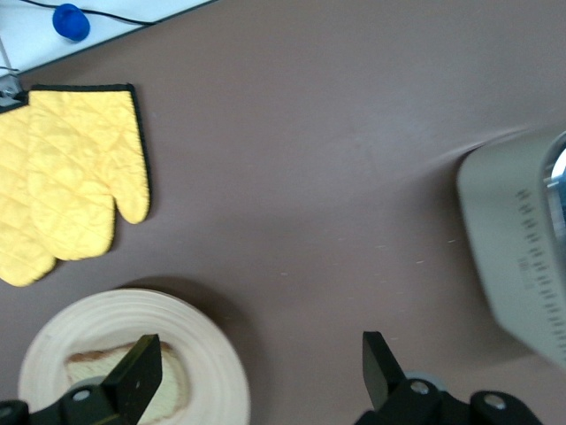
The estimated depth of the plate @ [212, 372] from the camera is 45 cm.
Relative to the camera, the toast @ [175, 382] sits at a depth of 45 cm.
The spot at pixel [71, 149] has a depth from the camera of 45 cm.
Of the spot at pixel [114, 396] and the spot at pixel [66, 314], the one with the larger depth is the spot at pixel [66, 314].
